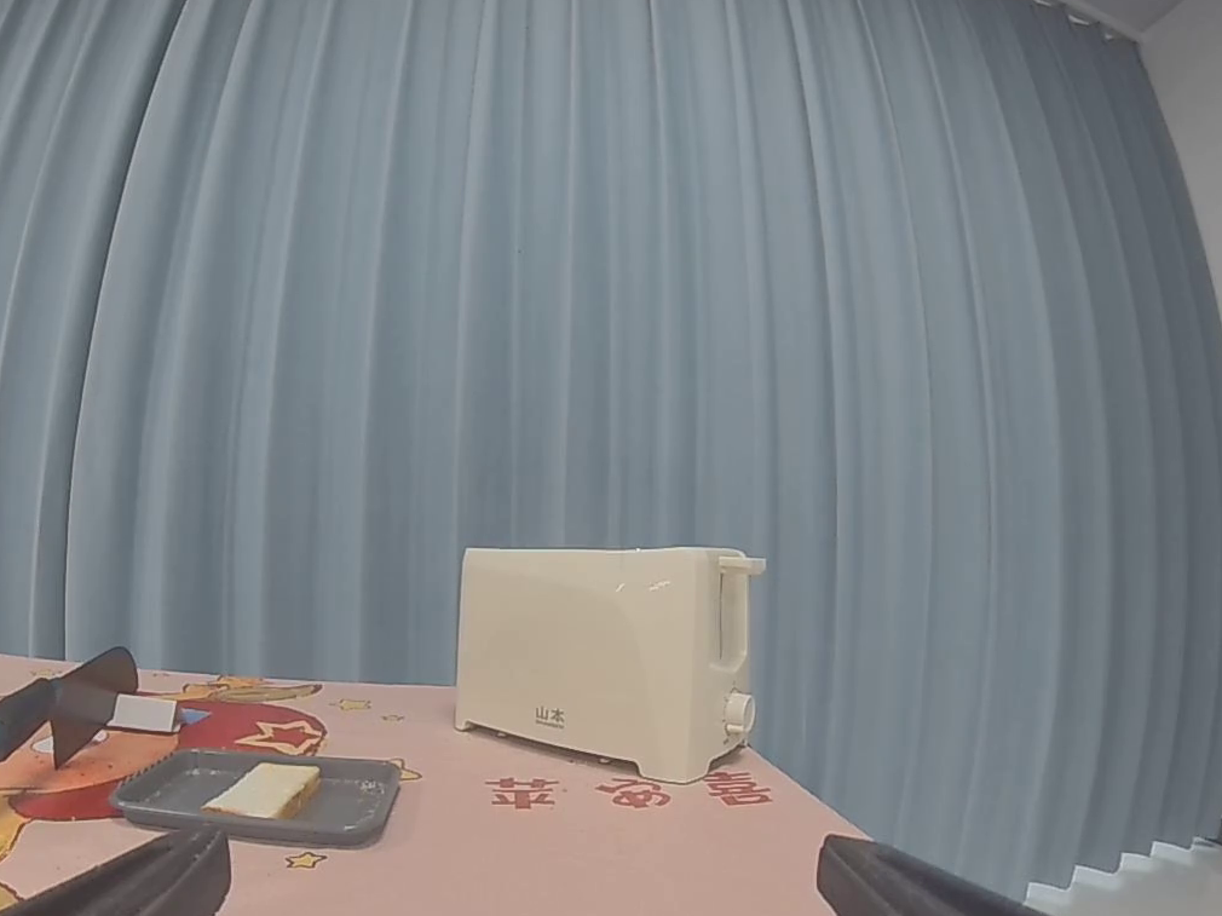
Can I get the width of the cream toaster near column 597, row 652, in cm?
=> 15.0
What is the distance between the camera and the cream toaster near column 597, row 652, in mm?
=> 448
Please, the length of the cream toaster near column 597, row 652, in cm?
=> 23.9
